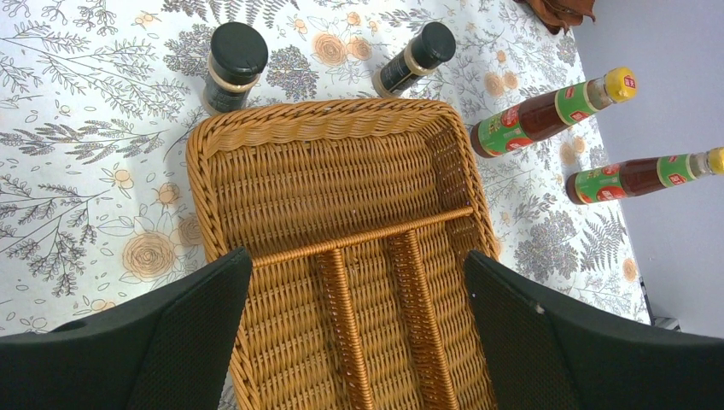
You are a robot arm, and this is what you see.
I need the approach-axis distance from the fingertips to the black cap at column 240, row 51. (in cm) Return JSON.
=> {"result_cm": 17.8}
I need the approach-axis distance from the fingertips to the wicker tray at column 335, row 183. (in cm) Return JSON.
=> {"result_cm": 19.2}
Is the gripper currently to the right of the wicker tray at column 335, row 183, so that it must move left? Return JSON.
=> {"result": true}
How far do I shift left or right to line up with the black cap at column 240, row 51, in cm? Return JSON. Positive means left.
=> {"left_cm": 8.9}
